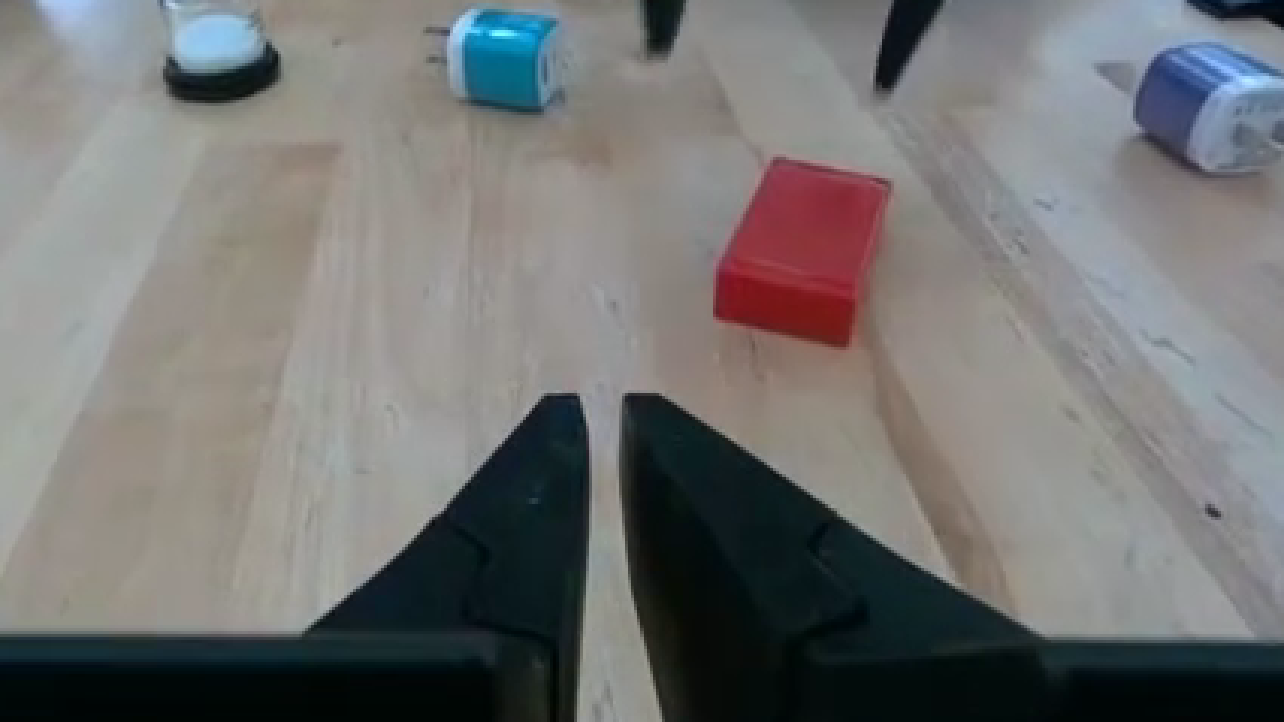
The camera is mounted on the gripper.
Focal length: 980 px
how wide is the red block located at (793,270), more than 2 inches? Reply YES or NO. NO
